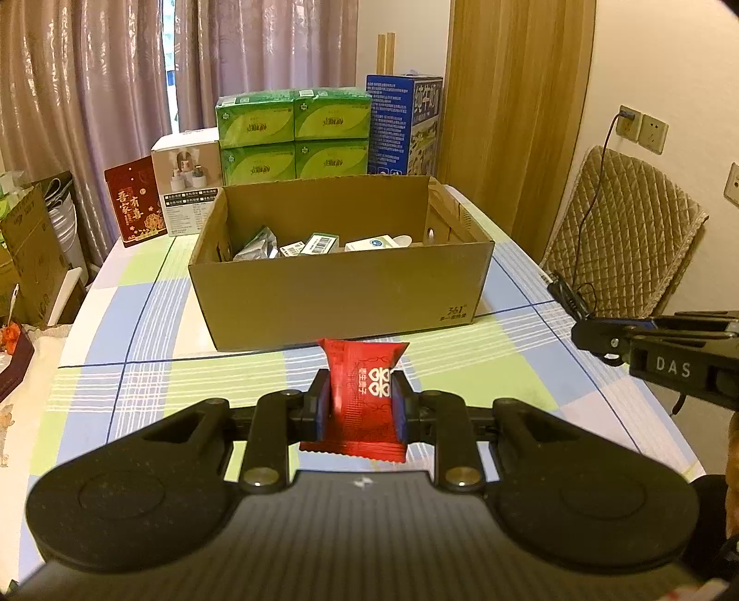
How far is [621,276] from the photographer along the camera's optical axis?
2.432ft

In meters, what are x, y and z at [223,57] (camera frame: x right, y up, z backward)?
(-0.595, 1.011, -1.133)

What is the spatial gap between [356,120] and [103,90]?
1.331m

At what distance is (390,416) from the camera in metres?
0.138

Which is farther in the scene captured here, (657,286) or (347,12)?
(347,12)

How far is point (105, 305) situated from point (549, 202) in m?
1.225

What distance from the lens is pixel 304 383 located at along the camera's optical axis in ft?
1.236

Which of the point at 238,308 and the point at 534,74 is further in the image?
the point at 534,74

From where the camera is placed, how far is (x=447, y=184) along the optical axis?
856 millimetres

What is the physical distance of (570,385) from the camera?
0.371 metres

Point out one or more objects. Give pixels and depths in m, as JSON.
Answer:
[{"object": "red snack packet", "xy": [363, 398], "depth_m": 0.141}, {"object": "blue milk carton", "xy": [407, 125], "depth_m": 0.573}, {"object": "red card", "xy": [136, 204], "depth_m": 0.538}, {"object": "checked tablecloth", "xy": [153, 370], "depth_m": 0.367}, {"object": "white box", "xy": [190, 185], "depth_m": 0.556}, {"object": "quilted chair", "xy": [624, 231], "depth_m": 0.723}]

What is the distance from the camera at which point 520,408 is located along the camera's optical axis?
0.088 m

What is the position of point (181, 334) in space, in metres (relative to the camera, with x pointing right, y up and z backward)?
(-0.245, -0.056, -0.418)

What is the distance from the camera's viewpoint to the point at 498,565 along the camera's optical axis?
37 mm

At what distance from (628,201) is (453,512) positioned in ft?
3.243

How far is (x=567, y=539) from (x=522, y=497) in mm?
13

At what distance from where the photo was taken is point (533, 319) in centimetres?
47.0

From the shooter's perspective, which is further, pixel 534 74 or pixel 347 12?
pixel 347 12
